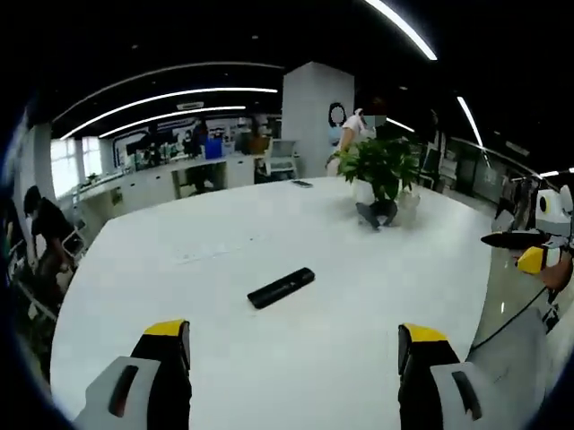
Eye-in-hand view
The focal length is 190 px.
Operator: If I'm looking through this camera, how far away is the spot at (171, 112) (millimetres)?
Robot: 3027 millimeters
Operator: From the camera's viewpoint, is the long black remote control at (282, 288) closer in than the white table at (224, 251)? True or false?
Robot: True
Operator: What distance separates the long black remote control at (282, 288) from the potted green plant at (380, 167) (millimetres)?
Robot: 533 millimeters
